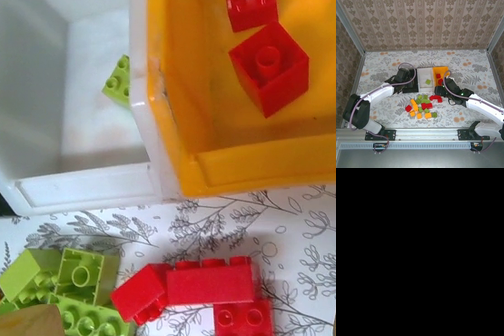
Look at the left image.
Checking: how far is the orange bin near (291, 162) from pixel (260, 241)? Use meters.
0.059
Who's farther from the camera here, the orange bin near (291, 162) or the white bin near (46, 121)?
white bin
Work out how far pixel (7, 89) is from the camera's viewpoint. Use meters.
0.243
